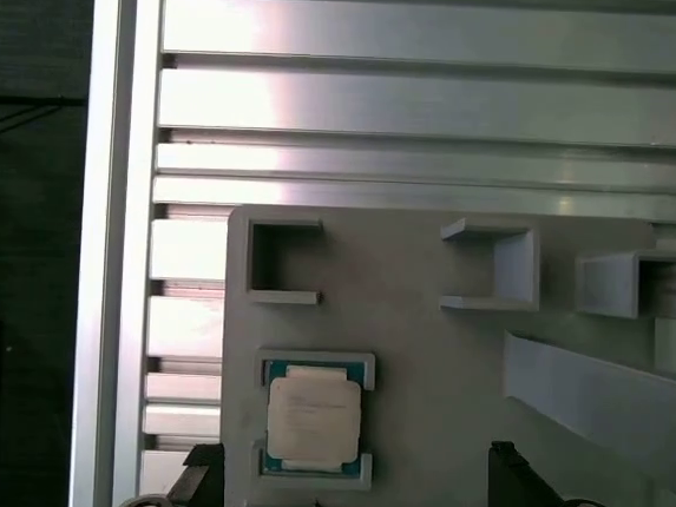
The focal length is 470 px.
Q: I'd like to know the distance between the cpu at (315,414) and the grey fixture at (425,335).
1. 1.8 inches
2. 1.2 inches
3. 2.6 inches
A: 3. 2.6 inches
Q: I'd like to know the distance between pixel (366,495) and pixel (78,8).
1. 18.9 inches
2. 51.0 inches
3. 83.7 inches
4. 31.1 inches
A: 2. 51.0 inches
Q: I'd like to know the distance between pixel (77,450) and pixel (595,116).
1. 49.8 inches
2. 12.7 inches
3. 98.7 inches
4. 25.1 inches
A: 2. 12.7 inches
